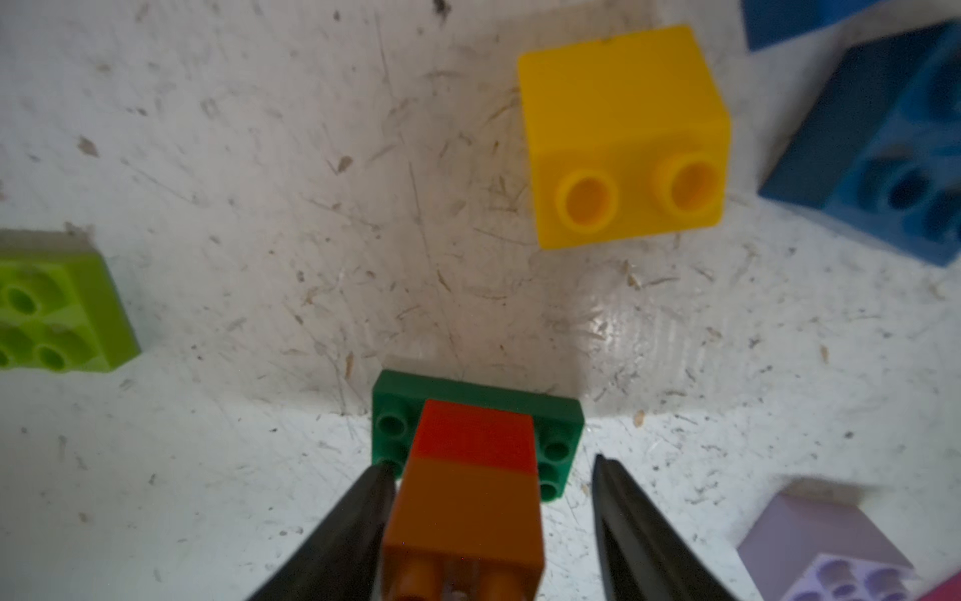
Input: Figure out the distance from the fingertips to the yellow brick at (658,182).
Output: The gap is 83 mm.
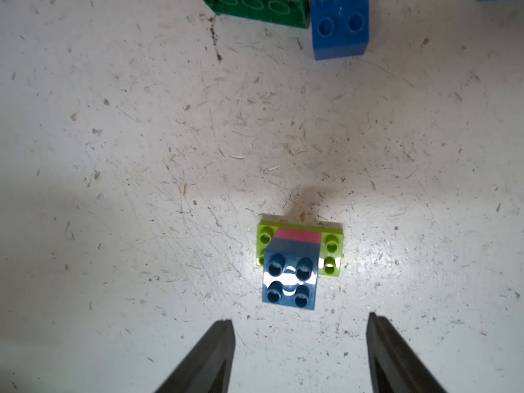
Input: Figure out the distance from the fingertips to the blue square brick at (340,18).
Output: The gap is 156 mm.
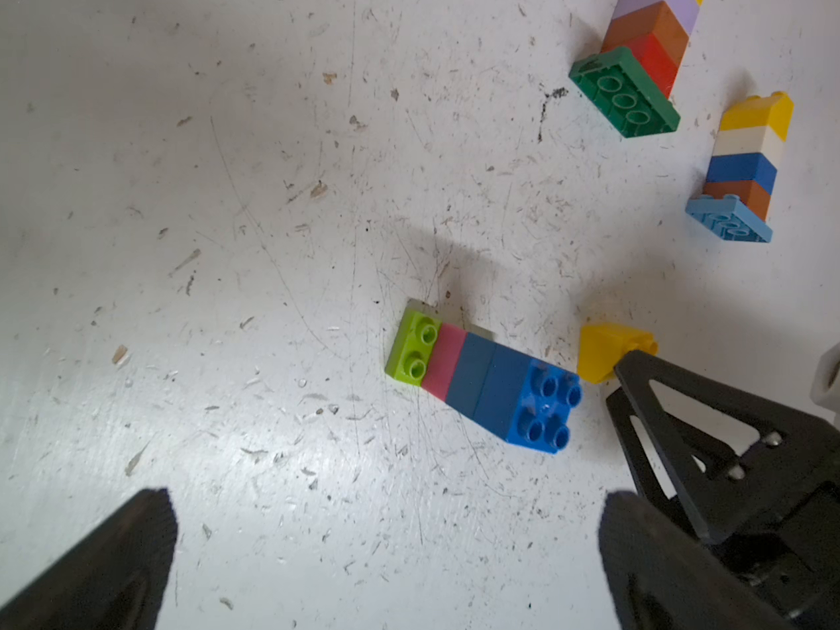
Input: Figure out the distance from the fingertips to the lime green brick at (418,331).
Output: The gap is 114 mm.
